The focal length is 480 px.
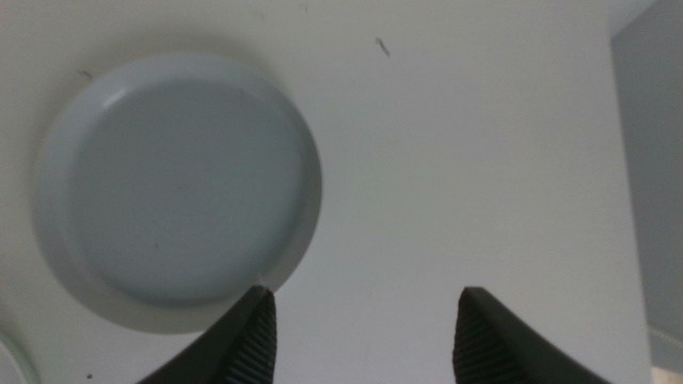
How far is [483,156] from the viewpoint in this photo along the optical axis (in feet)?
1.111

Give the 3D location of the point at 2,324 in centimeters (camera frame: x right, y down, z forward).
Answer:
(-22.7, 9.0, 32.3)

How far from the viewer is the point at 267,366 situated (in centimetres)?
10.6

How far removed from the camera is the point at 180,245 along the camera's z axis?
12.91 inches

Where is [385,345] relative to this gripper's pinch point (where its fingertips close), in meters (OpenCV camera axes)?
(0.022, 0.070, 0.201)

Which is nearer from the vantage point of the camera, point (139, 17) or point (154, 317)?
point (154, 317)

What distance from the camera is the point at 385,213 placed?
333 millimetres

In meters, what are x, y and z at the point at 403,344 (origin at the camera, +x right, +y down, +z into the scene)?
(0.041, 0.101, 0.320)

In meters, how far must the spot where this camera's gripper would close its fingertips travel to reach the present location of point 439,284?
0.217

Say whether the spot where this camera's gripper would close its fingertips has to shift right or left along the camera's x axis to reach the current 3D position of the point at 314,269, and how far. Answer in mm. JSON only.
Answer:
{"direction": "left", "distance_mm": 25}

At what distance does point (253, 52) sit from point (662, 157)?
0.447 metres

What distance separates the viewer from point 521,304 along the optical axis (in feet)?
1.060

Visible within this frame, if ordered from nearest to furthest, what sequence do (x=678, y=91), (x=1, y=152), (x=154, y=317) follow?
(x=154, y=317)
(x=1, y=152)
(x=678, y=91)

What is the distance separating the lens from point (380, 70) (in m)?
0.347

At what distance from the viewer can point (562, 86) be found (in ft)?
1.134

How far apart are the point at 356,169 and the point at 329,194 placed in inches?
1.04

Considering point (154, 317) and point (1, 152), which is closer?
point (154, 317)

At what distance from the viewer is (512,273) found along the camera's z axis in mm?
326

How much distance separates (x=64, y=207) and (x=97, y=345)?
0.094 m

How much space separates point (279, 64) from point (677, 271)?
46.8 centimetres

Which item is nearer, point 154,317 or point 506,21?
point 154,317

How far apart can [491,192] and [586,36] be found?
135 millimetres

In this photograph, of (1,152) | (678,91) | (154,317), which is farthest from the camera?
(678,91)

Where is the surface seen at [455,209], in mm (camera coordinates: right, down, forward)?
(78, 13, 333)

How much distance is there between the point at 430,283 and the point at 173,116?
212mm

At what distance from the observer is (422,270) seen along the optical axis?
1.072ft

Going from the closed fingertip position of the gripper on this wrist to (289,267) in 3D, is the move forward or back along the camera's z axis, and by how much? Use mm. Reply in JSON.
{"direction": "forward", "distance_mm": 203}
